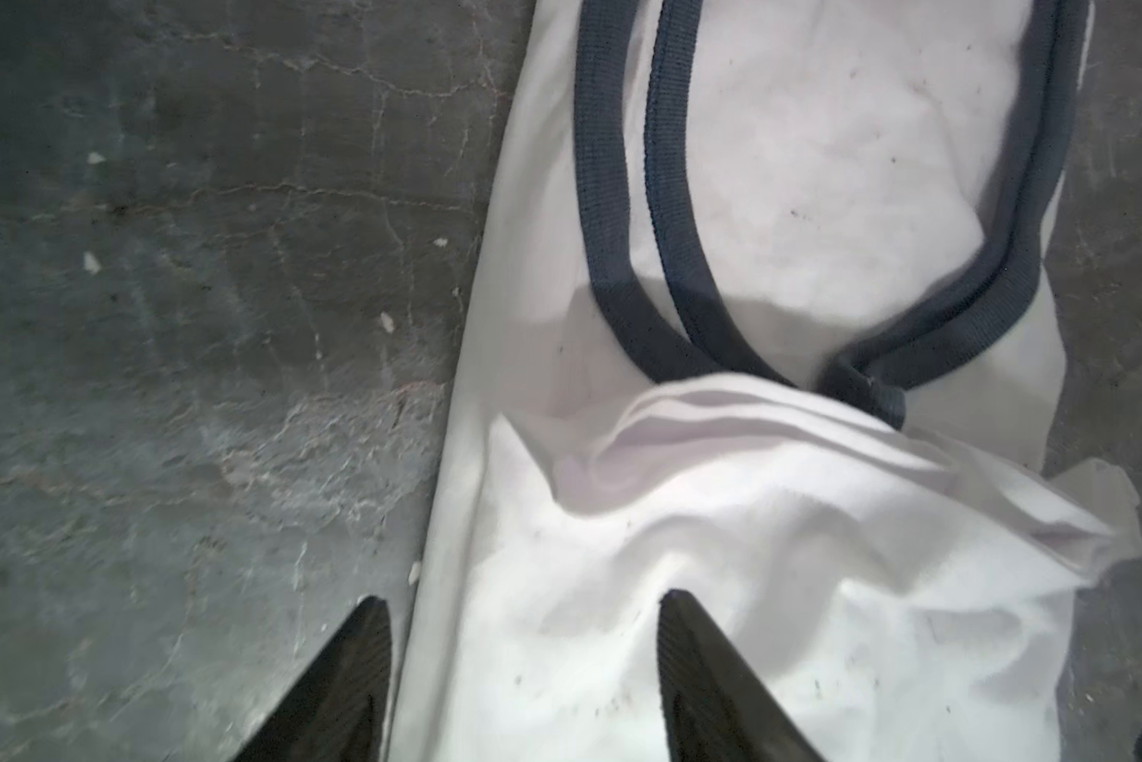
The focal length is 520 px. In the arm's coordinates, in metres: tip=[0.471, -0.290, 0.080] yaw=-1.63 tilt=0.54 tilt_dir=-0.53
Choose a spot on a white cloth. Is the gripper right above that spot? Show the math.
White cloth: at (830, 8)
Going straight down, the gripper lands at: (472, 546)
Offset right in the picture ≈ 0.128 m
Offset up in the picture ≈ 0.161 m
Picture right, in the arm's axes = (cos(yaw), sin(yaw)) = (cos(-1.63), sin(-1.63)) = (-0.059, -0.998)
Picture up, in the arm's axes = (-sin(yaw), cos(yaw)) = (0.998, -0.059)
Move = offset right × picture right + offset up × picture up = 0.128 × (-0.059, -0.998) + 0.161 × (0.998, -0.059) = (0.153, -0.137) m
New position = tip + move = (0.471, -0.290) + (0.153, -0.137) = (0.624, -0.427) m
Length of the move = √(0.153² + (-0.137)²) = 0.205 m
Lined up (within 0.02 m)? 0.205 ≥ 0.02, so no
